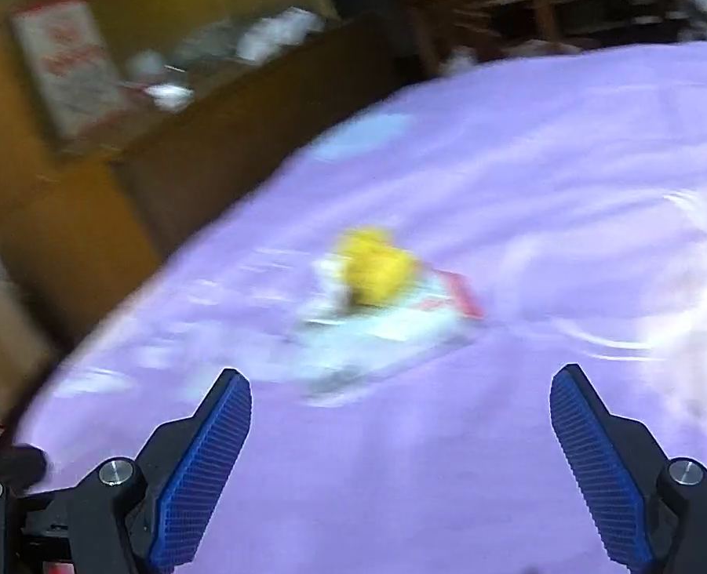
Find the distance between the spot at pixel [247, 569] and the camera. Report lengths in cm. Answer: 20.5 centimetres
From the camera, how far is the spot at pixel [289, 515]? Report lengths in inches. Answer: 8.8 inches
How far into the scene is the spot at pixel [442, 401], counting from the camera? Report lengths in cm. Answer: 24.5 centimetres
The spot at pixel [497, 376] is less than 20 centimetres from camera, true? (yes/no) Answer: No
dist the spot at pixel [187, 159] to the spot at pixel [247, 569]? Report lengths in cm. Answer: 56.9 centimetres
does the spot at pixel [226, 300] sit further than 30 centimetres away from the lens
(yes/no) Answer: Yes
